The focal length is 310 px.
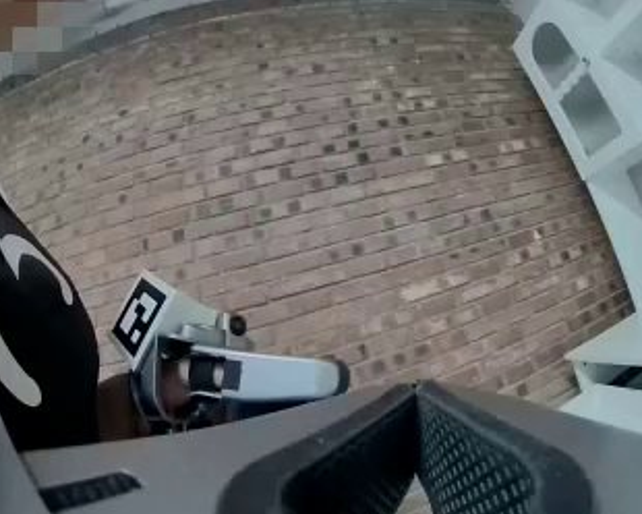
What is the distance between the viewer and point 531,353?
0.83 metres

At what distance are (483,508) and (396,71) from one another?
130.3 cm

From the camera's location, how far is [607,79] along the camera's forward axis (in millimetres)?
578

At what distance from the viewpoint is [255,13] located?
1.18 meters

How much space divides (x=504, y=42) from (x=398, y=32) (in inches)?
20.89

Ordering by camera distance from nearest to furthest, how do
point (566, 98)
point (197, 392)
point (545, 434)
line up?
point (545, 434)
point (197, 392)
point (566, 98)

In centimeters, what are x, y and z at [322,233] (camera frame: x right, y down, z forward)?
(0.2, -7.0, 95.2)

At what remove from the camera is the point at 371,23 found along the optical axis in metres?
1.14

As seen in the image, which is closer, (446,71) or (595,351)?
(595,351)

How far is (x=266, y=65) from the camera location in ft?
3.62

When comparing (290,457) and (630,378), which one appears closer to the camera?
(290,457)

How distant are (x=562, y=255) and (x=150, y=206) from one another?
139.8 centimetres

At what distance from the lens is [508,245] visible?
909 millimetres

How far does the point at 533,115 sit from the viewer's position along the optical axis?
101.3 cm

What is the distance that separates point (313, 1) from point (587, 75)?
118.8cm

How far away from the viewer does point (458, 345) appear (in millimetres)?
858

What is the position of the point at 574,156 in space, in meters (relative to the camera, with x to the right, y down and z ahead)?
(0.861, -0.348, 0.815)

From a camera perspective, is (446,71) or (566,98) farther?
(446,71)

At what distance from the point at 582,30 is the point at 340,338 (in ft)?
4.12

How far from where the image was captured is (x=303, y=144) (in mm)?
1019

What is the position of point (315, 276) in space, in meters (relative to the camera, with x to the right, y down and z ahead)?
(-0.016, 0.057, 0.928)

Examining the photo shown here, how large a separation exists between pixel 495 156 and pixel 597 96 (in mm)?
415

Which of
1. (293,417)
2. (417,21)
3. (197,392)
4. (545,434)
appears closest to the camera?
(545,434)
